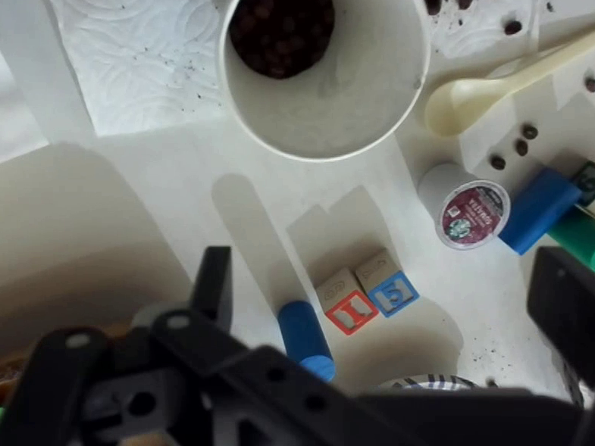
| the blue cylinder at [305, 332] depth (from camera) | 38.6 cm |
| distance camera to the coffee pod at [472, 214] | 35.4 cm |
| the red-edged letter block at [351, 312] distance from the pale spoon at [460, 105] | 15.8 cm |
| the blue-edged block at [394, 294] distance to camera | 39.3 cm |
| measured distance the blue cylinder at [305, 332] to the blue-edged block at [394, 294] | 6.8 cm |
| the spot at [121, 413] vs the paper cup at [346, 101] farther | The paper cup at [346, 101] |
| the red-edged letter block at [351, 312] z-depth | 39.3 cm |
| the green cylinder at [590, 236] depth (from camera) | 37.9 cm |
